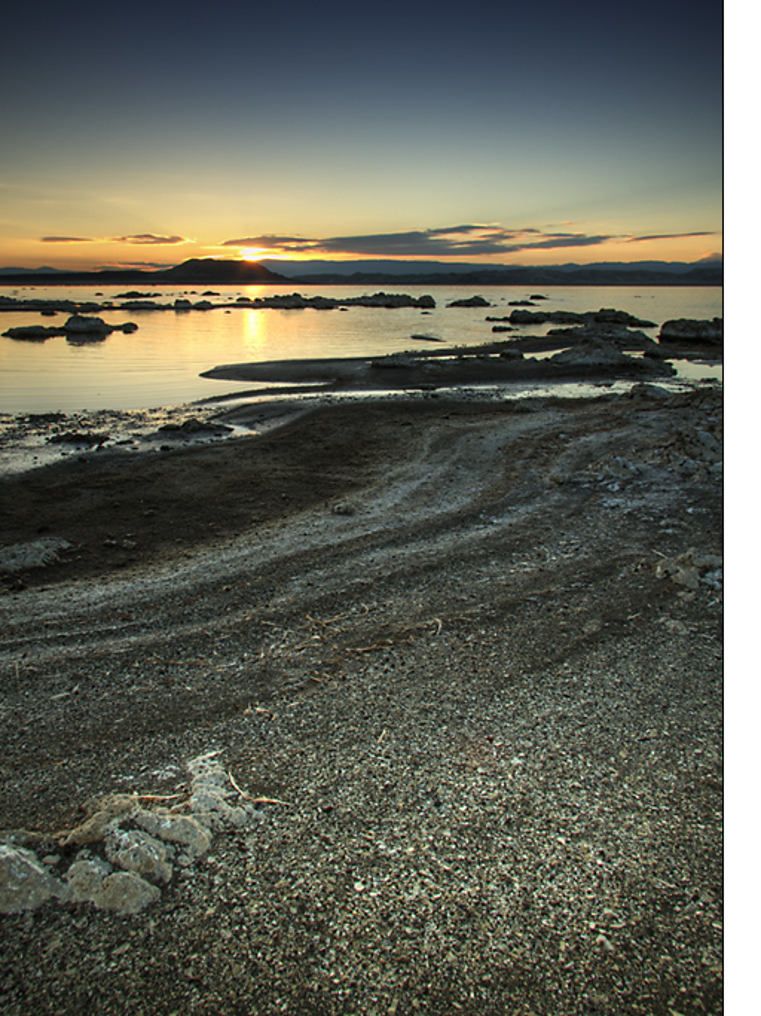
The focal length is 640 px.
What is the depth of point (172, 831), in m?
2.867
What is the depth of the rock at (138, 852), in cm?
269.7
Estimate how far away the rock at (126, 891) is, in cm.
251.8
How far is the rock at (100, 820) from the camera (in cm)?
292.4
